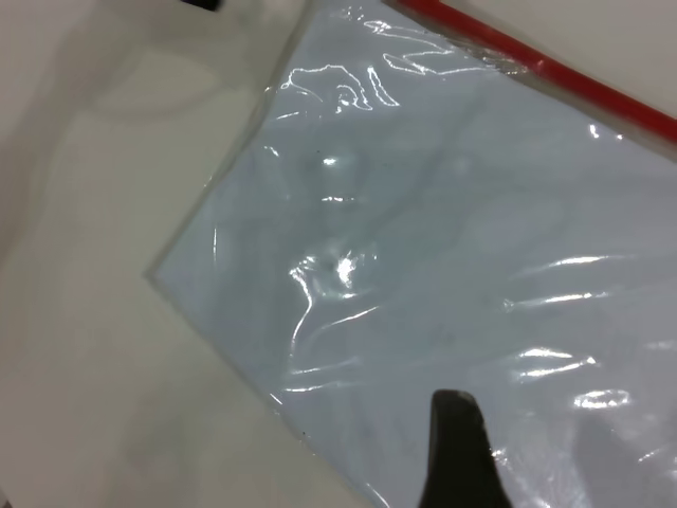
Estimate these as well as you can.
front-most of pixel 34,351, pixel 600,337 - Pixel 600,337
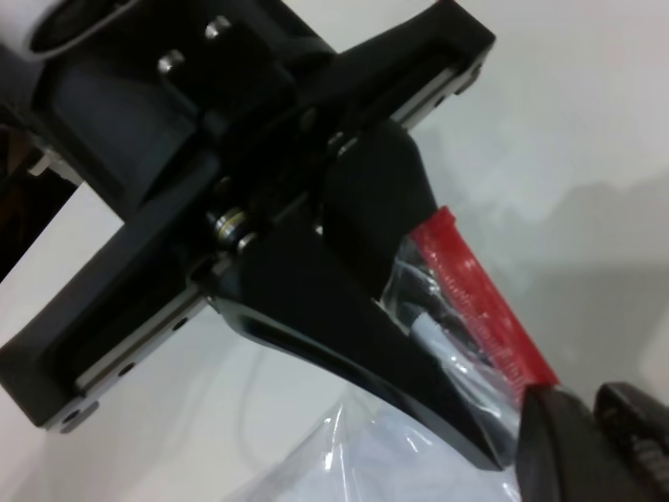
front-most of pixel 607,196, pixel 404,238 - Pixel 404,238
